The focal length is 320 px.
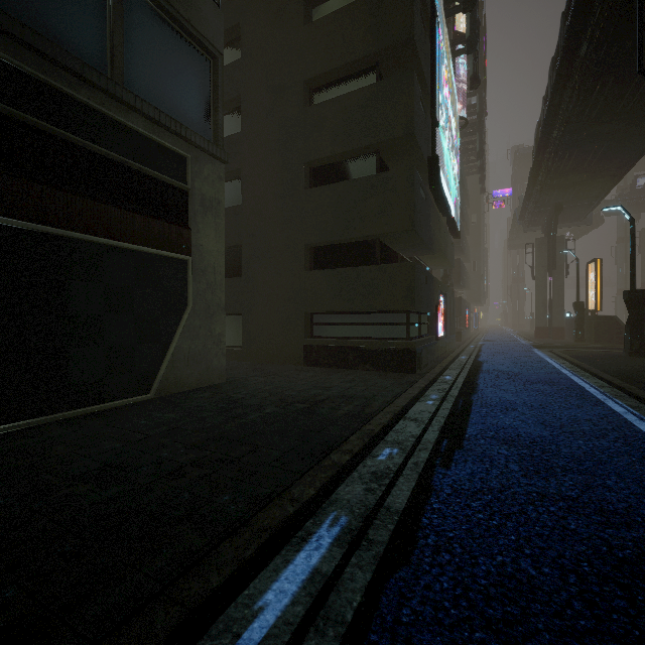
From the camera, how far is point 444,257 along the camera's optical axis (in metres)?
17.1

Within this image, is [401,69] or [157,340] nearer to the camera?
[157,340]

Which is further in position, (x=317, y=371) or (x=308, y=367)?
(x=308, y=367)

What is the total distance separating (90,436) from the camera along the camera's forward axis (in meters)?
4.68

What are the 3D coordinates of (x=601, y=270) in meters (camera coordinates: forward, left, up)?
(23.25, -20.09, 3.74)

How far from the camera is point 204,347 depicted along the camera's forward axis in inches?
325

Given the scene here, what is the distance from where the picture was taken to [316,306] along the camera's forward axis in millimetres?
11688

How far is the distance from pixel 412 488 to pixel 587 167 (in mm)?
25248

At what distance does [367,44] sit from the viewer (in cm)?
1073

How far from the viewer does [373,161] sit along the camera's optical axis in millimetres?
11180

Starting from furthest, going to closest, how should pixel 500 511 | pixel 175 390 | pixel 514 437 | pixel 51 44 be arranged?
1. pixel 175 390
2. pixel 51 44
3. pixel 514 437
4. pixel 500 511

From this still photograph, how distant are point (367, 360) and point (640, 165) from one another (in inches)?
3070

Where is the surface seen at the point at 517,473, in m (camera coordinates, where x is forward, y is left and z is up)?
(3.61, -2.18, -1.69)

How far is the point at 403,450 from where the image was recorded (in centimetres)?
424

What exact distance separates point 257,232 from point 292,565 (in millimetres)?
12148

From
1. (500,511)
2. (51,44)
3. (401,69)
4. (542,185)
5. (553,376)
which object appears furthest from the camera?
(542,185)

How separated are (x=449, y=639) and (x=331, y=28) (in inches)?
607

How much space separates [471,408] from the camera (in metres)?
6.26

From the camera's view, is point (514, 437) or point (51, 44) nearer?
point (514, 437)

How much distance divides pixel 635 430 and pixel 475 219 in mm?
41882

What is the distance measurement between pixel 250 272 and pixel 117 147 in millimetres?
6905

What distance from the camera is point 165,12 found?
24.5 feet

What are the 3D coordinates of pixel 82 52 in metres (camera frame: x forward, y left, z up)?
(6.02, 4.49, 5.04)
